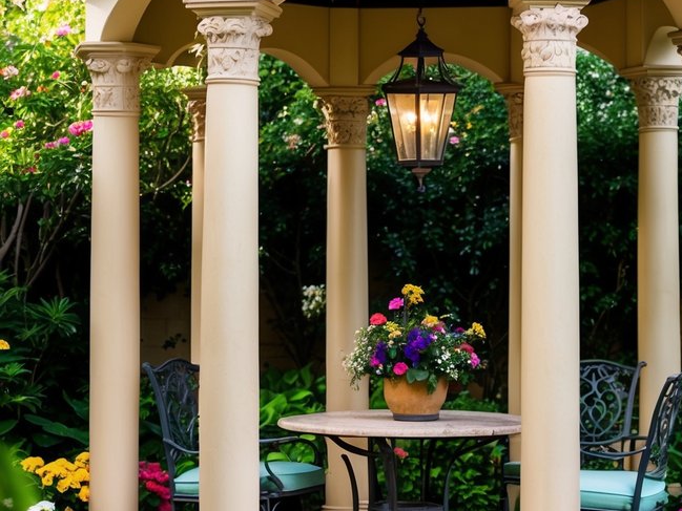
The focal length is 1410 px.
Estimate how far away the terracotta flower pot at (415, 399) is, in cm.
845.3
